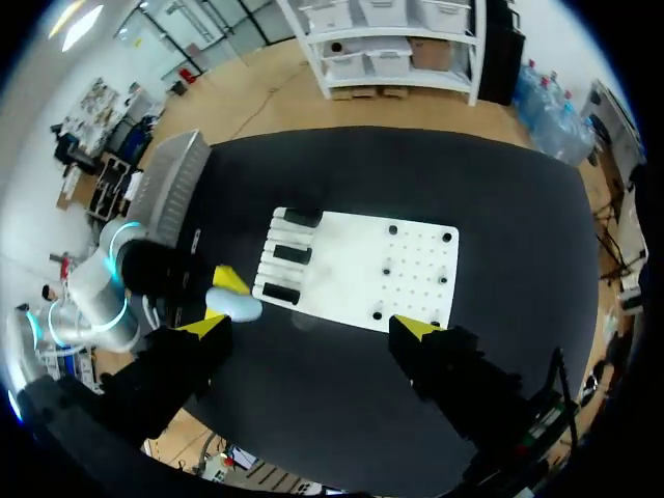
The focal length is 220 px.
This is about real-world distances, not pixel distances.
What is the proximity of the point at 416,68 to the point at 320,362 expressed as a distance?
1793 millimetres

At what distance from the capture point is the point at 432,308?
25.3 centimetres

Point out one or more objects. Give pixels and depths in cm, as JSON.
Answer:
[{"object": "grey plastic box", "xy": [171, 182], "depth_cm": 41.0}, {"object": "black stands", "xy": [294, 254], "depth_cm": 31.5}, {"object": "white board", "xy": [341, 270], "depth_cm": 30.8}]

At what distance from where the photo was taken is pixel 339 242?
1.049 ft

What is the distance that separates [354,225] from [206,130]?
2.34 m

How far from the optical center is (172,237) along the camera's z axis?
43.5cm

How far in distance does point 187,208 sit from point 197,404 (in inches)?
18.20

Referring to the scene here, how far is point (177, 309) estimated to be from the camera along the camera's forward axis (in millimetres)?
226

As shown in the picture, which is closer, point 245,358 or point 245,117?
point 245,358

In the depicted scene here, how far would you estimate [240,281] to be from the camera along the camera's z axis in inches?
8.98

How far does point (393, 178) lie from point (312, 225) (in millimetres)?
150

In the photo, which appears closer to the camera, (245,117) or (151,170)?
(151,170)

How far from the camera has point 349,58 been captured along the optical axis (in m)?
1.06

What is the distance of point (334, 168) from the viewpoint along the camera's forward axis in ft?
1.20

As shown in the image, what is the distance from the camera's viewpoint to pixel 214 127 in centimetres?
187.7

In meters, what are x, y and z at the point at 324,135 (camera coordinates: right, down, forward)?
(0.011, -0.211, 0.398)

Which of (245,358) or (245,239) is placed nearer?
(245,358)

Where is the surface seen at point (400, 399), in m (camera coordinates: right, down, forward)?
(0.114, 0.219, 0.230)
